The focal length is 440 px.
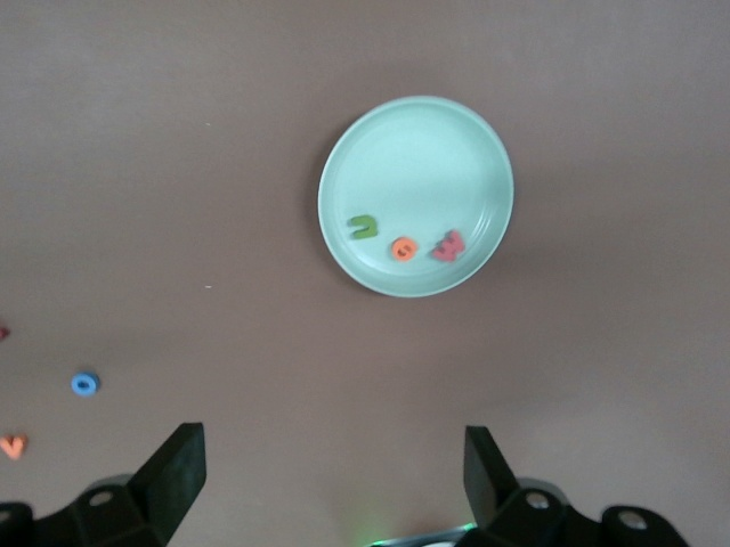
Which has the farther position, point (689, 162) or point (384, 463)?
point (384, 463)

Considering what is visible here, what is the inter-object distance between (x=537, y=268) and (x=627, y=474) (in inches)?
14.93

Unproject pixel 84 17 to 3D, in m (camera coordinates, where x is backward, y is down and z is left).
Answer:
(-0.374, -0.220, 0.241)

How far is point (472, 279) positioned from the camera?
1.657 ft

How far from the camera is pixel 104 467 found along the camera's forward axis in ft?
1.710

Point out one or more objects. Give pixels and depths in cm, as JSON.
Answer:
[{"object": "green plate", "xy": [415, 160], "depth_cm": 44.6}]

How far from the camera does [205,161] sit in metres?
0.424

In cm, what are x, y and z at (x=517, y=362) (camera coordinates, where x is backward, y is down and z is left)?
(-55.2, 11.0, -18.7)

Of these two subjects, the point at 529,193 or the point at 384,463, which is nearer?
the point at 529,193

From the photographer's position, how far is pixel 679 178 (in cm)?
49.8

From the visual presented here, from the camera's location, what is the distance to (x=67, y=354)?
1.538 ft

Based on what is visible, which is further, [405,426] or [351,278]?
[405,426]

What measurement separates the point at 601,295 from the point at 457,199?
0.748 feet

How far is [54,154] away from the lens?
404 millimetres

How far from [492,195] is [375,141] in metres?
0.134

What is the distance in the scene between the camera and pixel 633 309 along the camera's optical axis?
1.799 ft

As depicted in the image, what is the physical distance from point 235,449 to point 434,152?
41.9 centimetres

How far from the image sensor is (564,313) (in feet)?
1.762
